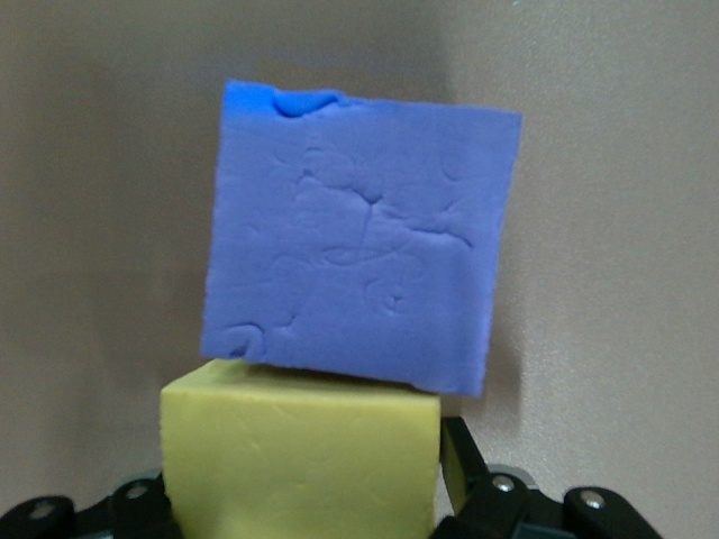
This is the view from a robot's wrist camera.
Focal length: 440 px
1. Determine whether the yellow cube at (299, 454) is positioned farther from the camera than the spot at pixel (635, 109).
no
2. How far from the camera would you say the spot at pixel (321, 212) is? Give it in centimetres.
9 centimetres
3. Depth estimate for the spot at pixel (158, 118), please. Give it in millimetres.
153 millimetres
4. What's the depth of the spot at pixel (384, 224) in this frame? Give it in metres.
0.09 metres
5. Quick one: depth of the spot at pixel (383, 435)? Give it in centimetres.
10 centimetres
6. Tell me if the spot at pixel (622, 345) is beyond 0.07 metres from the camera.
yes
